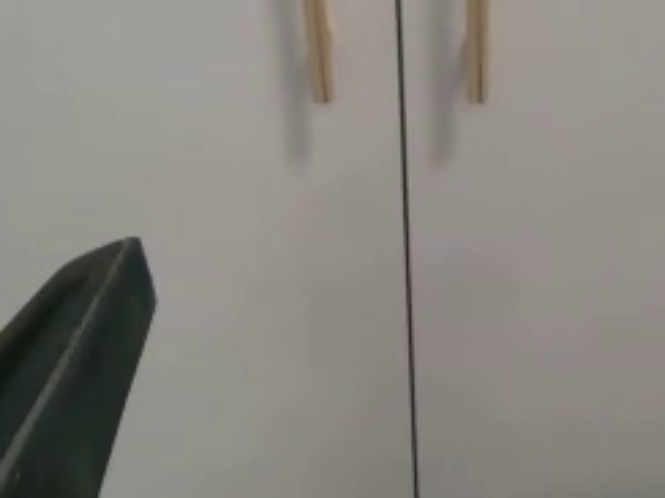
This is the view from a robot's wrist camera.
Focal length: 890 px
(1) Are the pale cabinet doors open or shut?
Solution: Both shut
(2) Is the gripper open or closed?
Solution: It isn't possible to tell, because only one dark finger of the gripper is in view.
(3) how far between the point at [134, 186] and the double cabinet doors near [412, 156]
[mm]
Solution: 157
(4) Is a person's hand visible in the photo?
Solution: No, there is no person's hand in view.
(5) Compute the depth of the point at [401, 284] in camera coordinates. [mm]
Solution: 527
